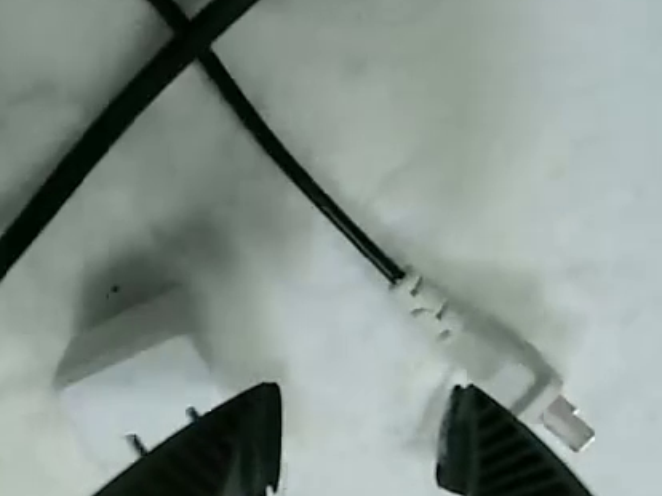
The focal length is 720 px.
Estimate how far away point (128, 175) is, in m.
0.135
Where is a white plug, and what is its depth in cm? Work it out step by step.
Position in the image: (499, 364)
Edge pixels: (397, 284), (593, 433)
Size in pixels = √((593 − 397)² + (433 − 284)²) = 246 px
Actual size ≈ 5.2 cm
Depth = focal length × actual size / size in pixels = 720 × 5.2 / 246 = 15.2 cm
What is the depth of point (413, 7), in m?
0.133
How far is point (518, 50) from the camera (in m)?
0.139
